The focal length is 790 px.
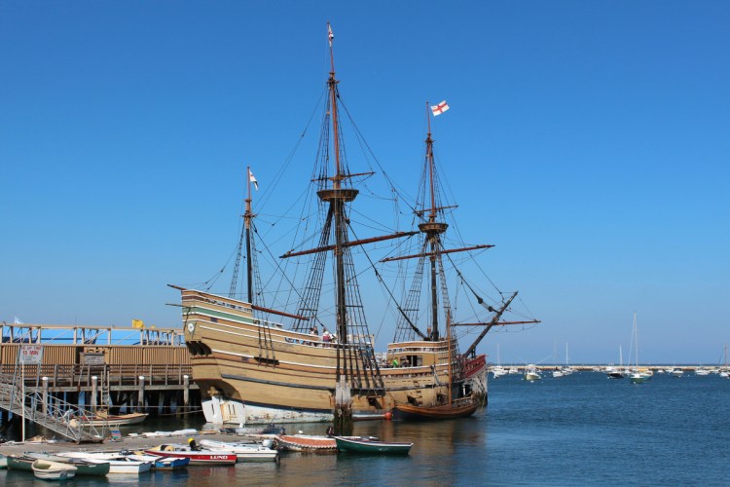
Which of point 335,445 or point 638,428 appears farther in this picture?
point 638,428

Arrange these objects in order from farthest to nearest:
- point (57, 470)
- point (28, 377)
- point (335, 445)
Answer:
point (28, 377) → point (335, 445) → point (57, 470)

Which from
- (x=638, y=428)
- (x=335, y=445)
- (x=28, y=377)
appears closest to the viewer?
(x=335, y=445)

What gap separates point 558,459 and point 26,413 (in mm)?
28476

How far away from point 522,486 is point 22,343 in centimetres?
3600

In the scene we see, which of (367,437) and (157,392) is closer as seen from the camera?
(367,437)

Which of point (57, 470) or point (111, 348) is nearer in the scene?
point (57, 470)

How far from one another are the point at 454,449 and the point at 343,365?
1423cm

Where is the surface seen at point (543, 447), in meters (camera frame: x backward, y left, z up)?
(-48.28, -10.89, -12.43)

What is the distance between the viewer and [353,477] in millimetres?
35656

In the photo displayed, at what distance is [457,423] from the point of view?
204ft

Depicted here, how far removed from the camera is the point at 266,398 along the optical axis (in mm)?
53094

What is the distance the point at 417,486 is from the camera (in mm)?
33719

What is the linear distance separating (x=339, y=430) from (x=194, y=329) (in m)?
11.3

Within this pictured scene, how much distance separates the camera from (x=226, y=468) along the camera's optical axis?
1471 inches

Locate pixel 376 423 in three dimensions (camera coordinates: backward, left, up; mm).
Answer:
(-58469, -826, -13258)

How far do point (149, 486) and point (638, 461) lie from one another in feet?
85.2

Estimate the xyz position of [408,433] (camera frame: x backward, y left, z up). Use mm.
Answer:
(-51656, -2825, -12412)

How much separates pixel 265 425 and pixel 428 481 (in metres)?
19.9

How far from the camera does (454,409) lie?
212ft

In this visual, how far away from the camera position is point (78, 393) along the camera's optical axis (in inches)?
2151

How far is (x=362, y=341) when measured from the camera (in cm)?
6044

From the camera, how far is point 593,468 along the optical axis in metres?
40.4
